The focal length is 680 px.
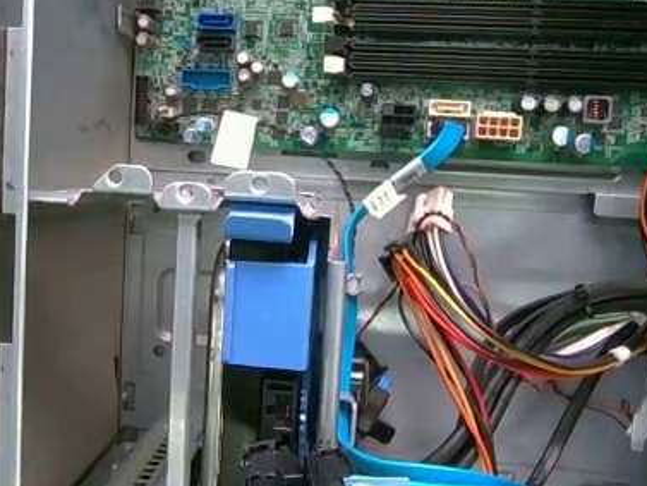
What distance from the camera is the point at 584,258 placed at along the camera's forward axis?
321mm

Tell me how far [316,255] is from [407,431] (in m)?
0.184

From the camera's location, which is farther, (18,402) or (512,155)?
(512,155)

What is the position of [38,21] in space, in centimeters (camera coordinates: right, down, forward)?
(-9.4, -7.3, 21.3)

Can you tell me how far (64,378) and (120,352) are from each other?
8.0 cm

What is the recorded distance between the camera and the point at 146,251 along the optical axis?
327 mm

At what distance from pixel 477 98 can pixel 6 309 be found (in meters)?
0.217

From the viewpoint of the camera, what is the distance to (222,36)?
29.5 cm

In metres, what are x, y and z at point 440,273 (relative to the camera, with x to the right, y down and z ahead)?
(0.049, 0.013, 0.298)

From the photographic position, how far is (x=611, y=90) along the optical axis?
300mm

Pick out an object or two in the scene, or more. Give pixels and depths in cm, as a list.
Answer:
- disk (266, 299): 16.9 cm

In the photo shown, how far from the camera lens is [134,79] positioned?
0.304m

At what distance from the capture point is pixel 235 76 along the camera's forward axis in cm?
30.3

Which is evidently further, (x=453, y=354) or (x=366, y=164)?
(x=366, y=164)

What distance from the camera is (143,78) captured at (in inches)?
11.80

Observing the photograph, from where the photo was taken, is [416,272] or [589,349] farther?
[589,349]

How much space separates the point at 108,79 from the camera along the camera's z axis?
280 millimetres

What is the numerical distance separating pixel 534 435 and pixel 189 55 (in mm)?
237
